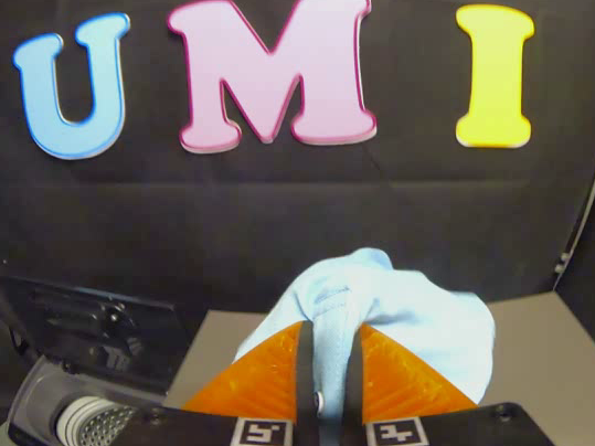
How long would a straight line from the spot at <578, 31> to the spot at <193, 3> be, in cm? Return JSON. -> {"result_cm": 72.9}
Quick check: how far is the spot at <424, 83> from the spot at <103, 44>, in cm? Return JSON. -> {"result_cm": 59.4}
Tell me how far into the scene the spot at <193, 3> sits, measured from the camera. [cm] Return JSON. -> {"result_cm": 46.9}
Estimate the depth separation of the spot at <457, 271> relative to the spot at <463, 78>. [cm] Return JSON. -> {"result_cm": 17.3}
Taking depth into account, what's the distance between the spot at <457, 271> and the spot at <463, 78>, in cm? Return JSON. -> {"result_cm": 42.9}
Of the spot at <424, 83> and the spot at <241, 258>, which lies nearer to the camera? Return JSON. -> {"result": "spot at <424, 83>"}
